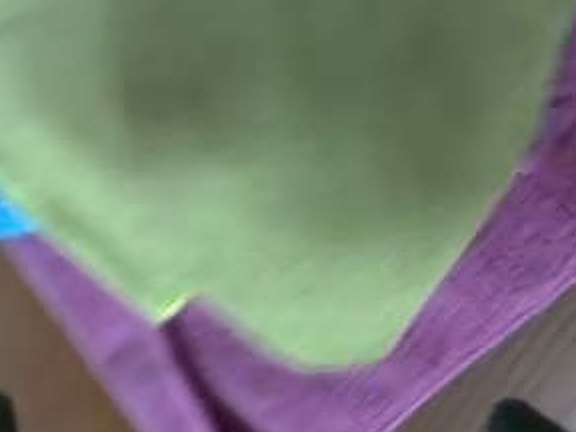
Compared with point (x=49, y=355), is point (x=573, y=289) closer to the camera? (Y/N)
Y

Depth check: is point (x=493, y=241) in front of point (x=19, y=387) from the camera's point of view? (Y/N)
Y

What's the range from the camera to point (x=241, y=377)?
18.7cm

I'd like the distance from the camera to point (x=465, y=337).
15.4cm

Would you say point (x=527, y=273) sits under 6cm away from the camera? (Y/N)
N

